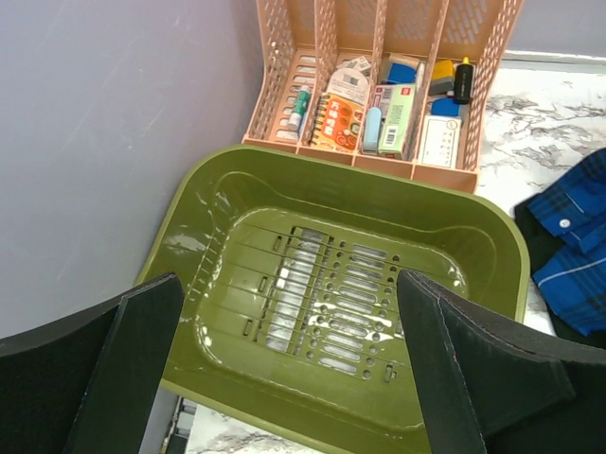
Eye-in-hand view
Which one's nearer, the spot at pixel <94, 209> or the spot at pixel <361, 303>? spot at pixel <94, 209>
What is the distance between the camera and the spot at pixel <318, 148> in cm? Just the number. 51.6
What is the depth value of the spot at pixel <555, 415> in cm? Just the number. 5.9
Work out how far the spot at pixel <153, 311> is from the camera's viewpoint. In cm, please. Just the number. 12.1
